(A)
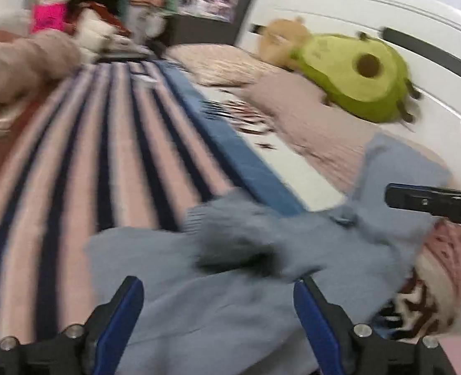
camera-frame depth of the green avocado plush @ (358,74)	603 mm
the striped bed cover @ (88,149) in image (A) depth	401 mm
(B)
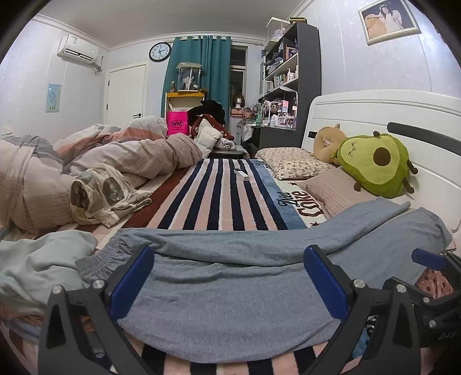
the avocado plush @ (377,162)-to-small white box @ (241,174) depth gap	427 mm
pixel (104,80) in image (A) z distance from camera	782 mm
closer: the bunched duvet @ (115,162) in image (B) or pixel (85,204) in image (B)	pixel (85,204) in image (B)
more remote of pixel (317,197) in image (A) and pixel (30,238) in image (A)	pixel (317,197) in image (A)
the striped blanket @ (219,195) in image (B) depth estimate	692 mm
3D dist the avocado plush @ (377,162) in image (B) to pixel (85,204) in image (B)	1029 mm
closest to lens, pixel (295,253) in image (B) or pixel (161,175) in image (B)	pixel (295,253) in image (B)
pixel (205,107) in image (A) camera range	665 mm
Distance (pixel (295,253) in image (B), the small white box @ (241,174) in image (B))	644 mm
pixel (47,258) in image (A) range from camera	209 mm
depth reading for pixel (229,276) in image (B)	305 mm
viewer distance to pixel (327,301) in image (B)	73 mm
